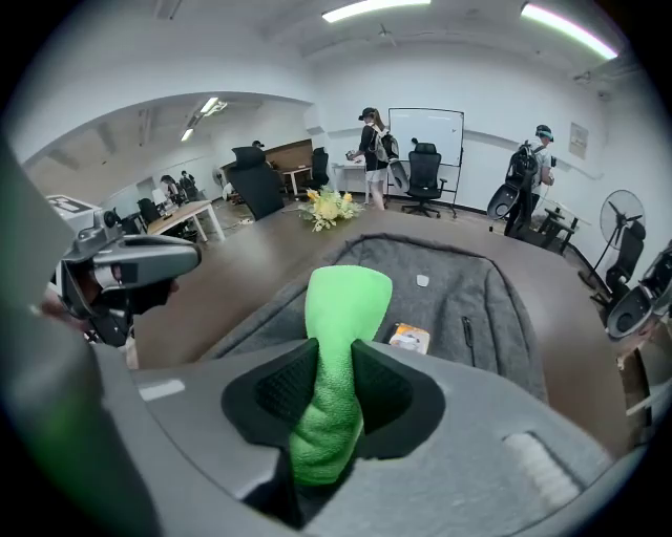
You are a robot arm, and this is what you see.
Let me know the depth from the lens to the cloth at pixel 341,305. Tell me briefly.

0.11 m from the camera.

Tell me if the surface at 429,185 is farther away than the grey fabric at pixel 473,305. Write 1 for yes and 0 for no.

1

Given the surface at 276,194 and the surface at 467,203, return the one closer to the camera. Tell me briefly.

The surface at 276,194, it seems.

